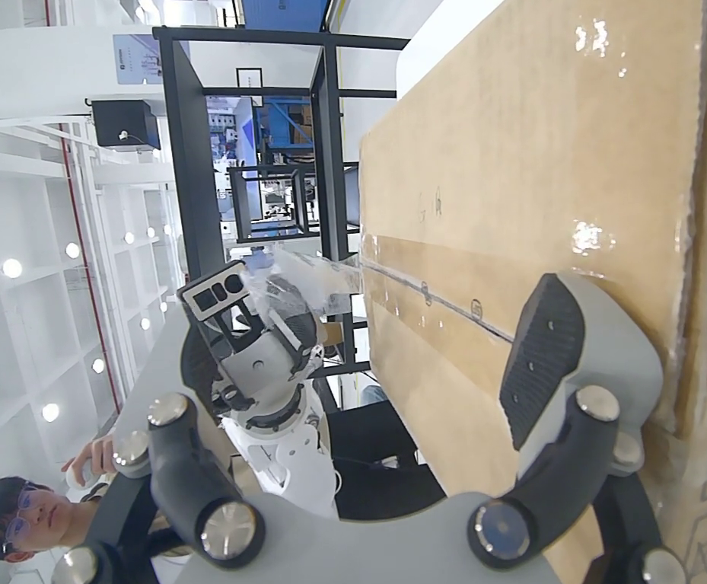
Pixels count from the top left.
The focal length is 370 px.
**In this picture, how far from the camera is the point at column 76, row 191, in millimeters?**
4348

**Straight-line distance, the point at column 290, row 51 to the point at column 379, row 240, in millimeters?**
4020

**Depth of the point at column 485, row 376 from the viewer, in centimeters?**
16.5

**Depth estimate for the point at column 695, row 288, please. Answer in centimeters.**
7.1

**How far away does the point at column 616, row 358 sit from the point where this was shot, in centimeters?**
7.5

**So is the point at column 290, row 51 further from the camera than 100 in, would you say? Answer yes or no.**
Yes.

